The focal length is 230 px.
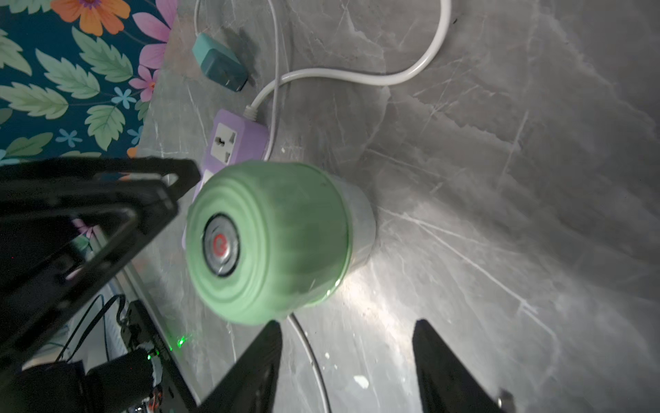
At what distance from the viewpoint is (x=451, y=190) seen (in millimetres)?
167

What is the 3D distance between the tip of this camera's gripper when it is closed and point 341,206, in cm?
6.4

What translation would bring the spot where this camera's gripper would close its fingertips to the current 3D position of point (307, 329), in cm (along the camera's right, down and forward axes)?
(-3.3, 6.6, 12.8)

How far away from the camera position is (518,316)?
0.485 ft

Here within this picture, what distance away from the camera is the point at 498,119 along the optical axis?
15.5 centimetres

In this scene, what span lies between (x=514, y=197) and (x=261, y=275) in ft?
0.520

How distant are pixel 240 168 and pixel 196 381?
33.5cm

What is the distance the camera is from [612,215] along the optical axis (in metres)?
0.129

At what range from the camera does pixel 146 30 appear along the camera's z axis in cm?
39.6

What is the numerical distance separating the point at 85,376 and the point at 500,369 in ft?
1.471

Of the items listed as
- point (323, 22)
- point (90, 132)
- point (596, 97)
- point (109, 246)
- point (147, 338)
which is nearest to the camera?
point (109, 246)

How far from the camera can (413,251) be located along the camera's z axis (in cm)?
17.9

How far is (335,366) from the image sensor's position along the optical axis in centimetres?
20.8

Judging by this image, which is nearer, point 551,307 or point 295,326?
point 551,307

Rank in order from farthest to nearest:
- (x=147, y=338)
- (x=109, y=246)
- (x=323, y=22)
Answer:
(x=147, y=338), (x=323, y=22), (x=109, y=246)

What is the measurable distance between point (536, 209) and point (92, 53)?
23.76 inches

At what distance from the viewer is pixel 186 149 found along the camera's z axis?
0.328 m

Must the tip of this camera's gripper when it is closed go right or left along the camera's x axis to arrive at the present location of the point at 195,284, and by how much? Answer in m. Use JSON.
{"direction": "left", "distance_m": 0.078}

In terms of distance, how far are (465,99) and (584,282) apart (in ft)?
0.417

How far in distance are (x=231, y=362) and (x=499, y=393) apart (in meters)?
0.270

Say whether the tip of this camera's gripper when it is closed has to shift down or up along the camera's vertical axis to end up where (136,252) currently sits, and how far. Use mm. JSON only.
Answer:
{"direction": "up", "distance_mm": 32}

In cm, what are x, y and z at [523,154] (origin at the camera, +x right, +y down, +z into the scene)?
(11.7, -2.8, 14.8)

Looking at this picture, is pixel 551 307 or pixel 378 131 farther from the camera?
pixel 378 131

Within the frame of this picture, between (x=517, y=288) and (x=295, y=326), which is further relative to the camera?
(x=295, y=326)

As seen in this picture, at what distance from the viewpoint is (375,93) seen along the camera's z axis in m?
0.196

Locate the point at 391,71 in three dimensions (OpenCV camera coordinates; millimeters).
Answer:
(42, -99, 190)

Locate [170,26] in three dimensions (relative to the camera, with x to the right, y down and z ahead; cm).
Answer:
(-30.8, -29.3, 41.5)
